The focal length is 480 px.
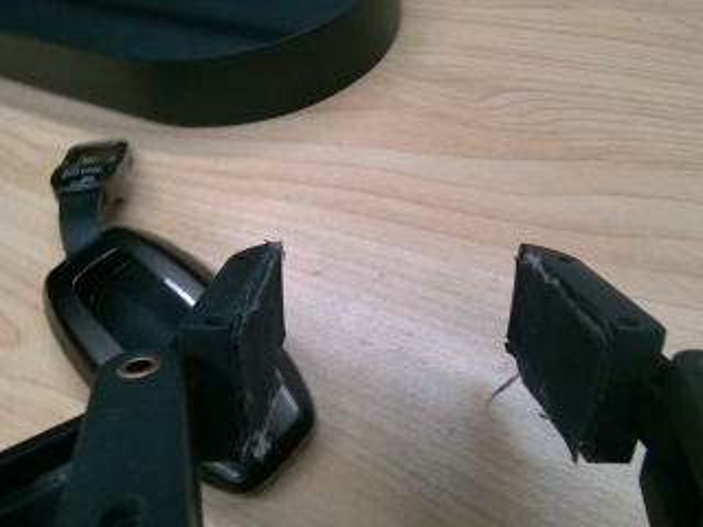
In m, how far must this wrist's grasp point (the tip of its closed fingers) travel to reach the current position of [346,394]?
0.03

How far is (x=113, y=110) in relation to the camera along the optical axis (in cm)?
20.3

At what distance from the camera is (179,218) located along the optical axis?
0.17m

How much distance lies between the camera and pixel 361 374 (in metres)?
0.13

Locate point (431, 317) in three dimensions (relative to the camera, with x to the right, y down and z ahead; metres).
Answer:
(0.023, 0.015, 0.137)

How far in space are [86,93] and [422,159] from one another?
5.68 inches

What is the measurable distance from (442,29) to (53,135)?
0.17 m

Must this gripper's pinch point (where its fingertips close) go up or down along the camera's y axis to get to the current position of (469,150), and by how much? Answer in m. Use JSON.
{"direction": "up", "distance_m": 0.047}

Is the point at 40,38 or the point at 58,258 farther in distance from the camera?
the point at 40,38

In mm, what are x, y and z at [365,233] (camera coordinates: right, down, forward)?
(5, -10, 155)

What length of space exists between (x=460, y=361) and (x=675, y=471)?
67 mm

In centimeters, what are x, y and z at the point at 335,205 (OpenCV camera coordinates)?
(-0.6, -2.0, 16.3)

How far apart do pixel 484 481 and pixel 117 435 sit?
0.288ft

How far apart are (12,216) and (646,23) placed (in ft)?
0.89

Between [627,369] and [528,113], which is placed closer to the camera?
[627,369]

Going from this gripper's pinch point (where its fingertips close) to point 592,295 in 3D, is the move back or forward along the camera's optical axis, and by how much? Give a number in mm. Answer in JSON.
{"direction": "back", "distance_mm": 36}

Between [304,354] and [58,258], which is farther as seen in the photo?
[58,258]

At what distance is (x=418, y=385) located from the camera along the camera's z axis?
0.13 m

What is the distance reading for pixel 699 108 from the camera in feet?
0.57

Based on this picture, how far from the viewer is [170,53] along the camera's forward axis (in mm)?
171

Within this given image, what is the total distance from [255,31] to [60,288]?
4.34 inches

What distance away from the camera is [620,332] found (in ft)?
0.22

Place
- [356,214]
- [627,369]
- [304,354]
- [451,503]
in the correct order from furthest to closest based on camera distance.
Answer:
1. [356,214]
2. [304,354]
3. [451,503]
4. [627,369]

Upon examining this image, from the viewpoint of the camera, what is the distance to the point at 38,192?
180mm

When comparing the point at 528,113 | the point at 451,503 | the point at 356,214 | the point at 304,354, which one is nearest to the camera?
the point at 451,503

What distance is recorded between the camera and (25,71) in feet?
0.69

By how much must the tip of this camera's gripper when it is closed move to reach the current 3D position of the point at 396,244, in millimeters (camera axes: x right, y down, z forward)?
(4, -12, 40)
